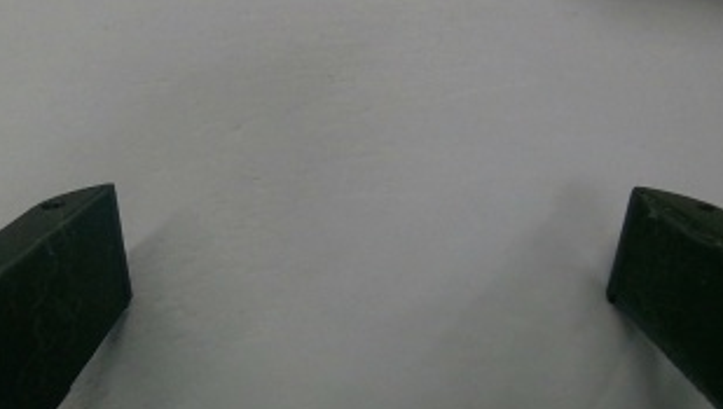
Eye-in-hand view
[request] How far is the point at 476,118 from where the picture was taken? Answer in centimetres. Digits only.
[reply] 11.7
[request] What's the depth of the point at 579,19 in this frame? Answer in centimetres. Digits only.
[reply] 13.2
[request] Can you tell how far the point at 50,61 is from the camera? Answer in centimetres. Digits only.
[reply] 11.8
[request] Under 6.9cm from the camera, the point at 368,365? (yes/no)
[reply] no
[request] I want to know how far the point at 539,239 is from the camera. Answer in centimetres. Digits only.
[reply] 10.5
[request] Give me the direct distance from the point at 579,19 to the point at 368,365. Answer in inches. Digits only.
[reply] 4.0
